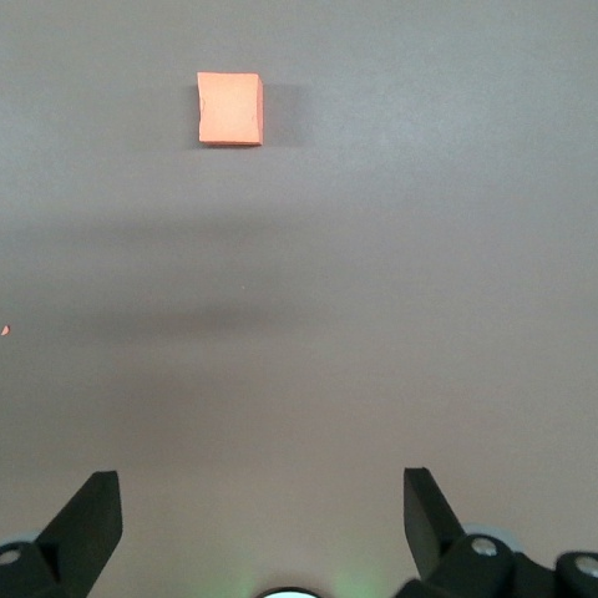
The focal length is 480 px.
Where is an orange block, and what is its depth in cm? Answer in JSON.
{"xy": [232, 96], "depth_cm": 47.0}
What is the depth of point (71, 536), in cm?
11.5
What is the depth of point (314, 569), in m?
0.671
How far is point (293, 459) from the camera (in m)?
0.625
